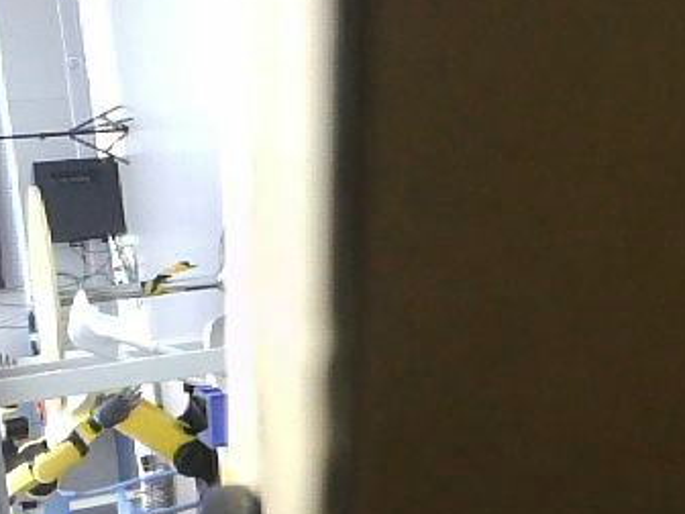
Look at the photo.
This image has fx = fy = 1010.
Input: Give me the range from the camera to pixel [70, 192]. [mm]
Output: 4904 mm
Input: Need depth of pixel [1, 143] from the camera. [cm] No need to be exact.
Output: 504 cm
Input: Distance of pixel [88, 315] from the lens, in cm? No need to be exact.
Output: 220 cm
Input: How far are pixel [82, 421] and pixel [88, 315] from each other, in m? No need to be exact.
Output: 1.21 m
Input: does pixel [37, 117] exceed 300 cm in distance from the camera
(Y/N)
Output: Y
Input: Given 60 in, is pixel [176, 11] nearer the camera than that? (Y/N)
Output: N
